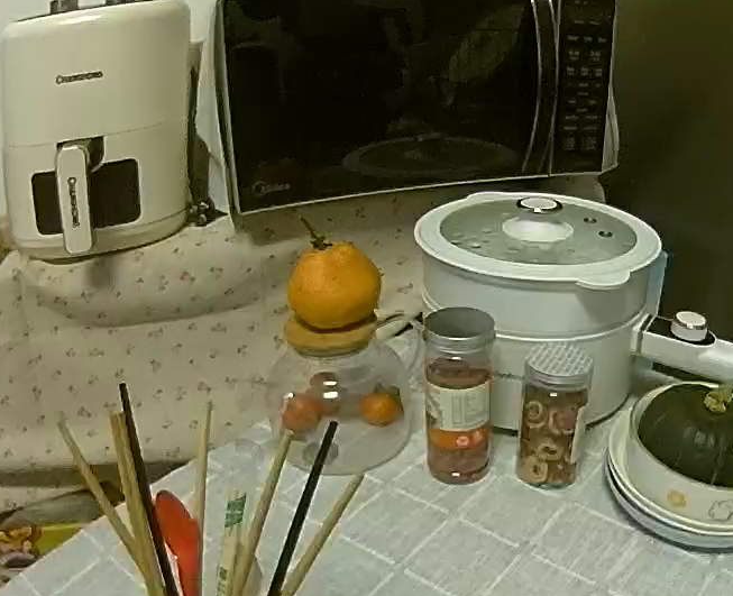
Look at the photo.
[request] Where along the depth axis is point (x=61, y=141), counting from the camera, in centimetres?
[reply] 71.2cm
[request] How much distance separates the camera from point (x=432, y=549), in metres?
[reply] 0.522m
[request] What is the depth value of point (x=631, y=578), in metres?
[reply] 0.472m
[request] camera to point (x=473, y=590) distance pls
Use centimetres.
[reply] 48.0cm
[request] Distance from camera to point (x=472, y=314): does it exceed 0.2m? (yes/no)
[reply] Yes
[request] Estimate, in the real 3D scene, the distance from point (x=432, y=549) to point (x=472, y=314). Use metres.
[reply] 0.194m
